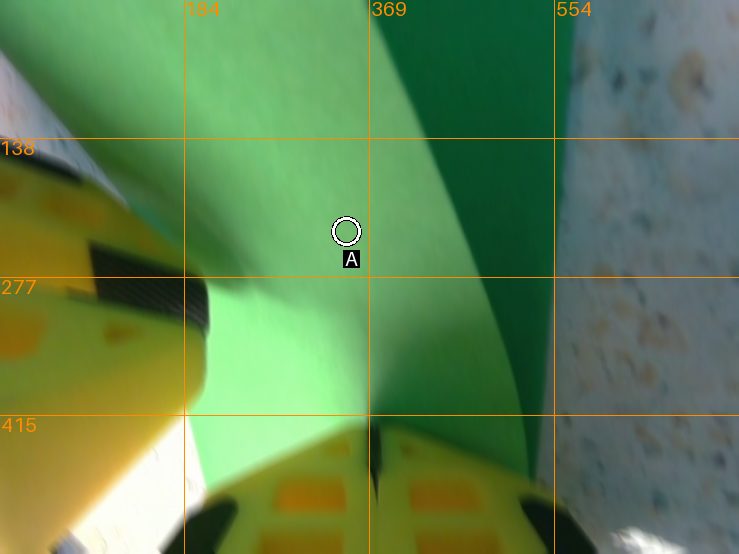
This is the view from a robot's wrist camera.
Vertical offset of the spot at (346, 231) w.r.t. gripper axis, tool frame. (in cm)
up 4.6 centimeters

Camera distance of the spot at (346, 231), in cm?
approx. 7.7 centimeters

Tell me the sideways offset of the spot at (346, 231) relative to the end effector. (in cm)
left 0.6 centimeters

